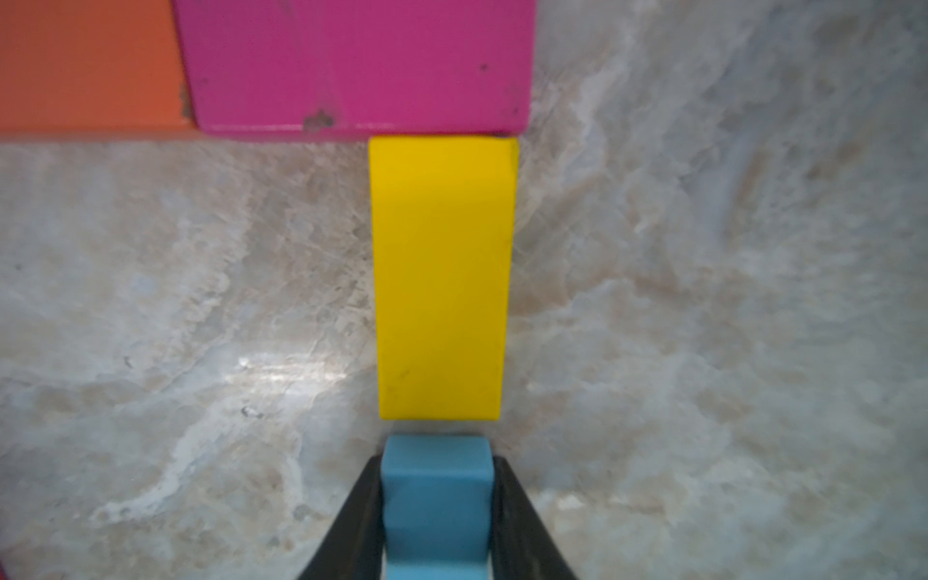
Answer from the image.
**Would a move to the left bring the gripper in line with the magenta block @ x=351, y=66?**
Yes.

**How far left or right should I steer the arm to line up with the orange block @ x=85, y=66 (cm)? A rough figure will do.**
Left: 7 centimetres.

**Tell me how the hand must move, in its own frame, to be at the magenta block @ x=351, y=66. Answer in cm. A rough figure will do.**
Left: 2 centimetres, up: 10 centimetres and forward: 1 centimetre.

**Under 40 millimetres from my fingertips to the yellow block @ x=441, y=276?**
No.

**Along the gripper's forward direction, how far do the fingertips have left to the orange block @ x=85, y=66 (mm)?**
6 millimetres.

